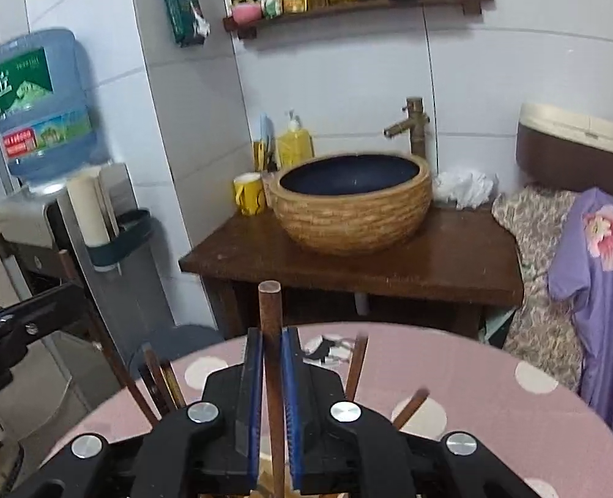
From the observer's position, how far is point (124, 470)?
0.200ft

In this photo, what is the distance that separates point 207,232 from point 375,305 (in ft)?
1.714

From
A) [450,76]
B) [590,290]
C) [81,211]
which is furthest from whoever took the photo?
[450,76]

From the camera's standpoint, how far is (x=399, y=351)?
1.770 ft

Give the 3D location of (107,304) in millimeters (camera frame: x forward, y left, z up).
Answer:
(885, 521, -149)

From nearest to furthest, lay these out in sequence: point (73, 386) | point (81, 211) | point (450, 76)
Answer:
point (81, 211), point (450, 76), point (73, 386)

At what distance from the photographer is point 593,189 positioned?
0.604 meters

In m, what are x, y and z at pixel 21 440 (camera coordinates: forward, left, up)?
(0.848, 0.914, -0.645)

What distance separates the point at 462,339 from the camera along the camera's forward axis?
536mm

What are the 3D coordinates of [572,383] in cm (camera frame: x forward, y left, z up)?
(56.4, -52.5, -25.9)

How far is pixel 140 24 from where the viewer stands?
703 millimetres

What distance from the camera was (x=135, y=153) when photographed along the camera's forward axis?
0.881m

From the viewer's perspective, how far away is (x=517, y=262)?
690mm

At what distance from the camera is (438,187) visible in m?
0.981

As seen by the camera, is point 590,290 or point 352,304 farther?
point 352,304

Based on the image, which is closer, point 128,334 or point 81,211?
point 81,211

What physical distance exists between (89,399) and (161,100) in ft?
3.465

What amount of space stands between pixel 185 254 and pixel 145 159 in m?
0.277

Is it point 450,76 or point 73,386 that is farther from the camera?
point 73,386

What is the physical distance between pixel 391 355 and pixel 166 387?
364 mm

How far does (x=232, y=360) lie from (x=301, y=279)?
0.886 ft

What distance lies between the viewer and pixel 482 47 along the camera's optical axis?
815mm

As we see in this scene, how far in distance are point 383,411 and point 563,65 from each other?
962mm
